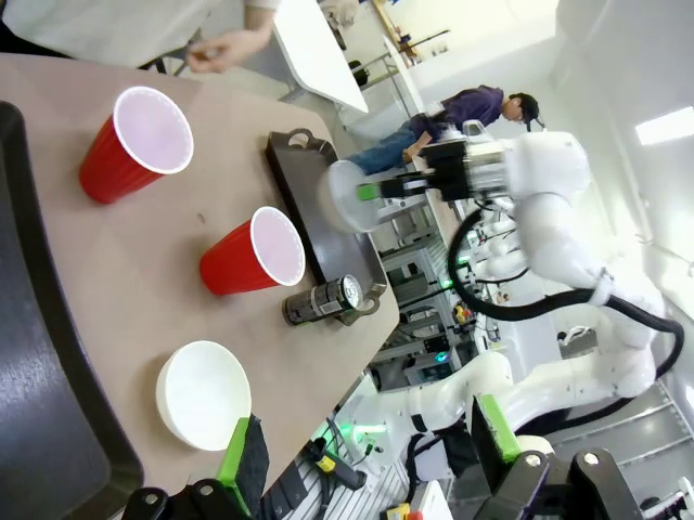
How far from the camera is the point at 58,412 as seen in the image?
0.870 feet

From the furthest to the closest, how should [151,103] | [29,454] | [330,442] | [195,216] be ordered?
[330,442]
[195,216]
[151,103]
[29,454]

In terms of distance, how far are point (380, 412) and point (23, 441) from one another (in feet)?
2.48

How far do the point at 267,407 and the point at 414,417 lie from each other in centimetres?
44.5

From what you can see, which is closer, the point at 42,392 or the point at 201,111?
the point at 42,392

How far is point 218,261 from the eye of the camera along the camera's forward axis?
45.7cm

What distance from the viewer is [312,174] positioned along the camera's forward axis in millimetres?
809

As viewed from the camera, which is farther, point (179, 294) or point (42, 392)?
point (179, 294)

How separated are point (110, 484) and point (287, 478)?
1.495 ft

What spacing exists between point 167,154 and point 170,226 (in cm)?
12.5

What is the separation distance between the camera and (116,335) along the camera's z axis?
1.183 feet

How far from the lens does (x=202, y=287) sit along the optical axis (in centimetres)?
48.3

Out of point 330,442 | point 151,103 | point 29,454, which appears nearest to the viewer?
point 29,454

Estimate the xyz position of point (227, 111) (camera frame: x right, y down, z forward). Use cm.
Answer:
(-19.8, -28.1, 64.4)

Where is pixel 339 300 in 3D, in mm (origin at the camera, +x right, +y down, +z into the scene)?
(2, 46, 566)

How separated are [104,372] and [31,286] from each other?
0.365 ft

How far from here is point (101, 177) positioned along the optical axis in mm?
333

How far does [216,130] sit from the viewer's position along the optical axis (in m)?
0.61

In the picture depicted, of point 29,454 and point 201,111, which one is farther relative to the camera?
point 201,111

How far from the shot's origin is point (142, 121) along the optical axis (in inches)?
13.92

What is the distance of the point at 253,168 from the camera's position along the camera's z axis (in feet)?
2.18

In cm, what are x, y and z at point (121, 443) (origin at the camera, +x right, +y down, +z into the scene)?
(-19.2, 15.6, 28.9)

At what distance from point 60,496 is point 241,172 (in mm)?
538
